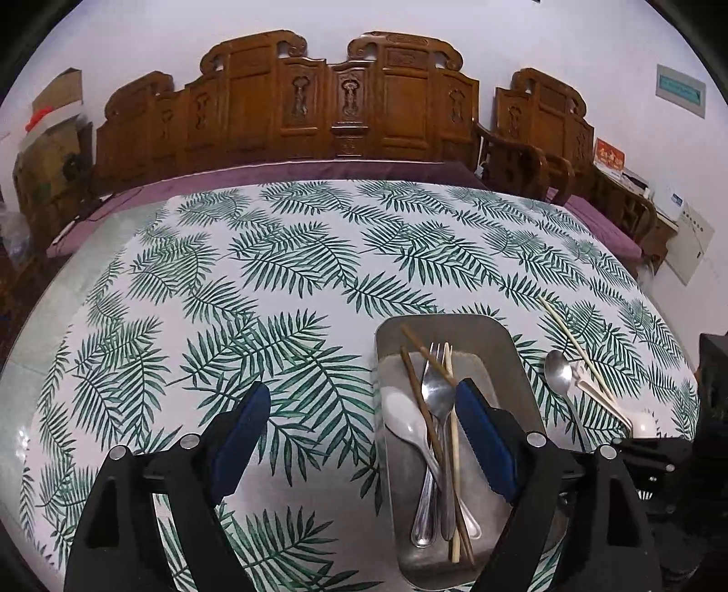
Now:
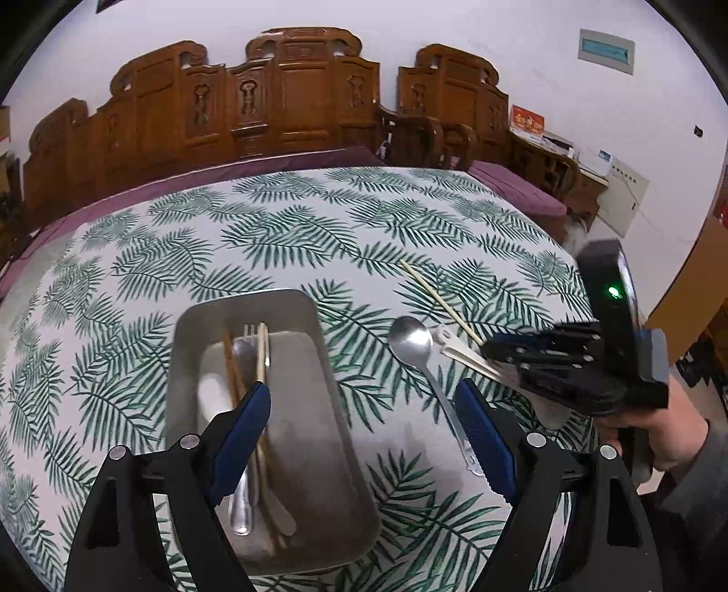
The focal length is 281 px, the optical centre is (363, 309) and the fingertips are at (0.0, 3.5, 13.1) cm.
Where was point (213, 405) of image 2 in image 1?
[407, 422]
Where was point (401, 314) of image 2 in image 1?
[548, 347]
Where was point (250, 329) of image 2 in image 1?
[436, 347]
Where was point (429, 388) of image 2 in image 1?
[569, 414]
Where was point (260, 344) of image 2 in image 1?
[448, 363]
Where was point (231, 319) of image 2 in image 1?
[424, 336]
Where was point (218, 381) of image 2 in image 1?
[407, 396]
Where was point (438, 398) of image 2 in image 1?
[576, 423]
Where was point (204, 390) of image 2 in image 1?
[392, 406]
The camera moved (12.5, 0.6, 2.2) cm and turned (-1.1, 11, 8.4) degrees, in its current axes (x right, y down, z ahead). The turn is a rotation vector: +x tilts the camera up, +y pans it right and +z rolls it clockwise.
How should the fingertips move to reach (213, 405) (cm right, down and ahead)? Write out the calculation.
Same point in image 1: (407, 422)
Lens distortion: too large to triangulate
Depth ≈ 19.0 cm
Right of the camera ≈ -11.9 cm
Down from the camera ≈ 7.6 cm
Offset = (right, down, depth) - fingertips = (-11.9, 7.6, 19.0) - (0.0, 3.5, 13.1) = (-11.9, 4.1, 5.9) cm
If I closed now, would that point be between the fingertips? no
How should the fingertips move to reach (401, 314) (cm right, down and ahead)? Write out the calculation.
Same point in image 1: (548, 347)
Lens distortion: too large to triangulate
Depth ≈ 30.0 cm
Right of the camera = (x - centre x) · depth / focal length = (401 - 363) · 30.0 / 281 = 4.1 cm
Down from the camera = (y - centre y) · depth / focal length = (314 - 309) · 30.0 / 281 = 0.5 cm
Offset = (right, down, depth) - fingertips = (4.1, 0.5, 30.0) - (0.0, 3.5, 13.1) = (4.1, -3.0, 16.9) cm
If I closed now, would that point be between the fingertips? no
